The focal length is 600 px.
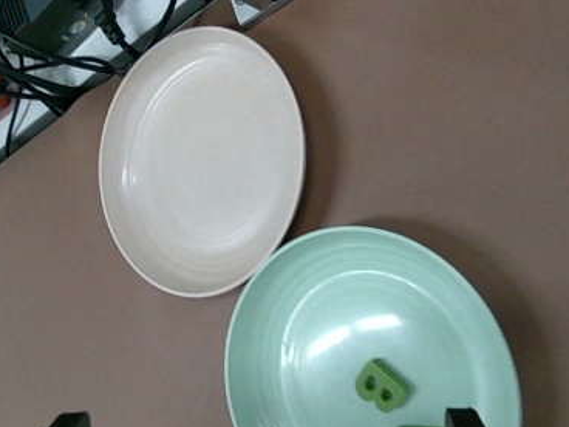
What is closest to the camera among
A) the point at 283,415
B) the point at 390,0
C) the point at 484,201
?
the point at 484,201

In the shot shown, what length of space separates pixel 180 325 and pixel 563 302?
0.943 feet

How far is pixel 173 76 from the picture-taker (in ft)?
1.54

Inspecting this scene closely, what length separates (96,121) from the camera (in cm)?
53.6

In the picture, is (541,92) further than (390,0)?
No

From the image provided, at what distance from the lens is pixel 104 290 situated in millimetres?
531

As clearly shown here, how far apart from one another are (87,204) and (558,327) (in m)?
0.40

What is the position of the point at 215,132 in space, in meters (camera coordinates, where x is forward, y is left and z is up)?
(0.456, 0.052, 0.062)

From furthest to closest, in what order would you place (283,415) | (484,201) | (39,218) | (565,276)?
(39,218) → (283,415) → (484,201) → (565,276)

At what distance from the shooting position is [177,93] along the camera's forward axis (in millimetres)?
473

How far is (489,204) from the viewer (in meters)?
0.35

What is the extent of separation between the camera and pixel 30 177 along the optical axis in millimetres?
591

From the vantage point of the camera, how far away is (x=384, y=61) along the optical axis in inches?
15.09

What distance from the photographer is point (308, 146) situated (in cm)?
41.5

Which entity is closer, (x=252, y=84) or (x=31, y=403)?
(x=252, y=84)

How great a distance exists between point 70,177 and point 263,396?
0.28 meters

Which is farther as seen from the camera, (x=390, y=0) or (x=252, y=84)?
(x=252, y=84)

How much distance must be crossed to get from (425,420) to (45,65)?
0.46 m

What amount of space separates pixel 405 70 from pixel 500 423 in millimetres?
217

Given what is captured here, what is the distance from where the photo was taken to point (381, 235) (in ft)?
1.17

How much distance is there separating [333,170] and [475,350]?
0.481ft

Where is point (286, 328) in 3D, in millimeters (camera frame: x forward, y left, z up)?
(414, -2, -79)

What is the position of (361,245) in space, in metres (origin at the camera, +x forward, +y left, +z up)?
(0.373, -0.048, -0.020)
